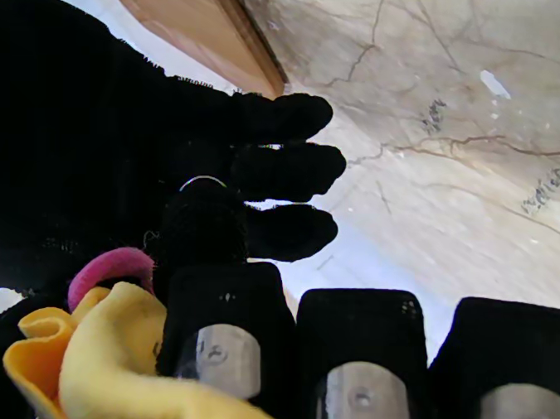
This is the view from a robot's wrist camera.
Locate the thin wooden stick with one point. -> can't see any thin wooden stick
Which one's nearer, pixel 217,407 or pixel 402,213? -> pixel 217,407
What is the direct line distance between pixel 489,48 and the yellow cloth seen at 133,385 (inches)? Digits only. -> 5.5
